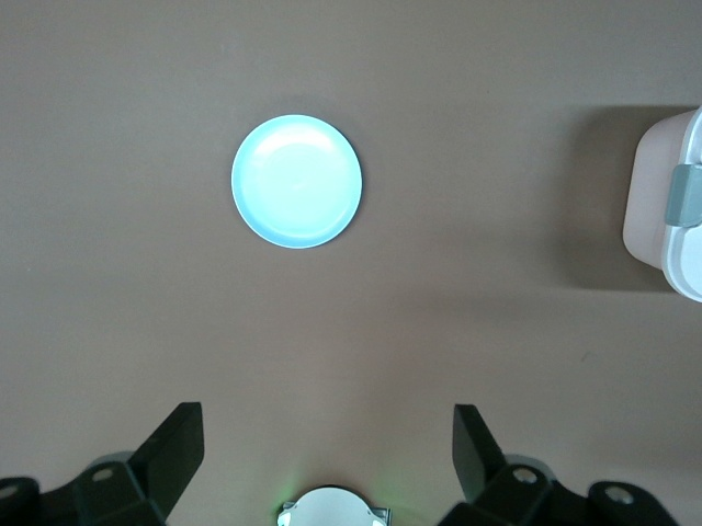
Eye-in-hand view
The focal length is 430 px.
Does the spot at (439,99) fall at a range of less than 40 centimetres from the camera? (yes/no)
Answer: no
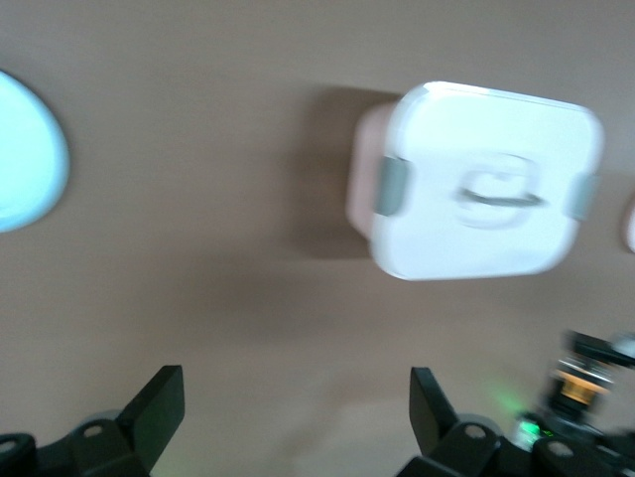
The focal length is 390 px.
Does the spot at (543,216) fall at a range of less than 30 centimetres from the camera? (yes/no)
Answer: no
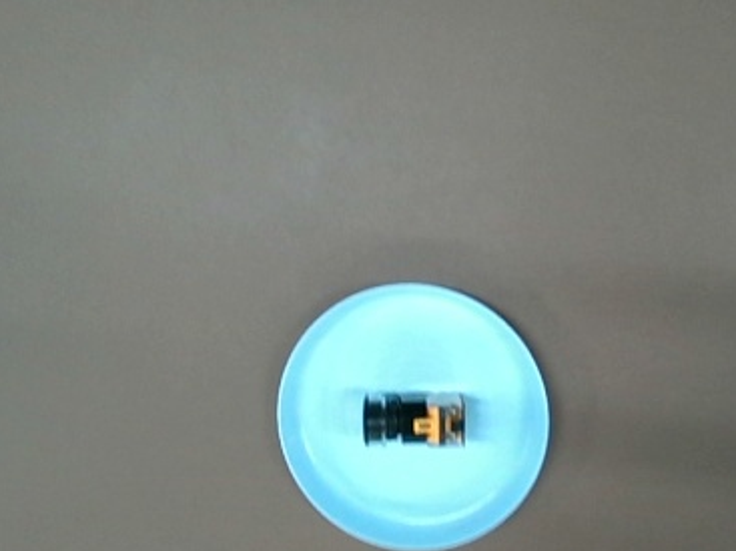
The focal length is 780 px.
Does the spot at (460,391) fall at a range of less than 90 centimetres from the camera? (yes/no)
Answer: yes
